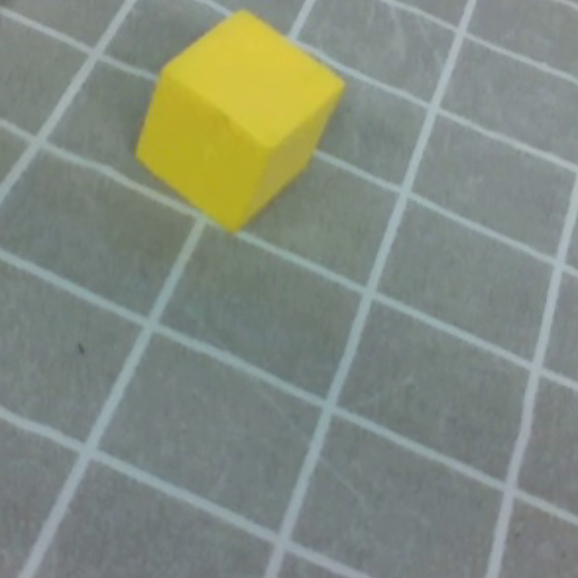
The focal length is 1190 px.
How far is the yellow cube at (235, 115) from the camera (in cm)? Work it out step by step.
Actual size ≈ 4.8 cm
Edges: (179, 193), (289, 41)
Size in pixels = √((289 - 179)² + (193 - 41)²) = 188 px
Distance = focal length · actual size / size in pixels = 1190 · 4.8 / 188 = 30.4 cm
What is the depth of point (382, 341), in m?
0.31
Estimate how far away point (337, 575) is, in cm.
26.9
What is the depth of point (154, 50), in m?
0.35
